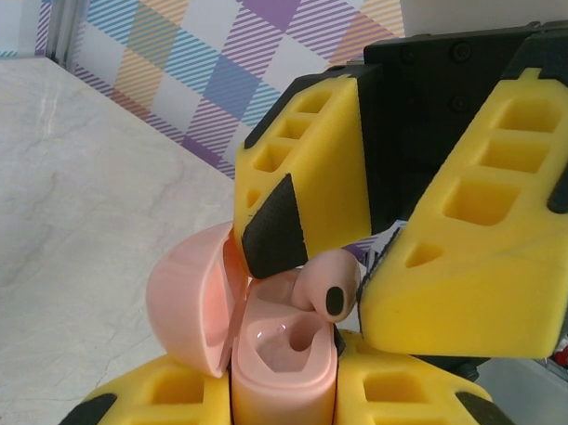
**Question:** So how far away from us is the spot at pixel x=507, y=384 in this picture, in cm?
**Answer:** 62

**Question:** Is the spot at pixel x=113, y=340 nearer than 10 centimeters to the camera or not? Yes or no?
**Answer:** no

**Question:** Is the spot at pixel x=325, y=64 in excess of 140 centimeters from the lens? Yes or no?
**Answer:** no

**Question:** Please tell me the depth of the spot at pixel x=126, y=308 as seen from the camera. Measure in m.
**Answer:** 0.37

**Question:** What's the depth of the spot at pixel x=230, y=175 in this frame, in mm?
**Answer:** 756

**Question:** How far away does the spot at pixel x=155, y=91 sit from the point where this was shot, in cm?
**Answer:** 72

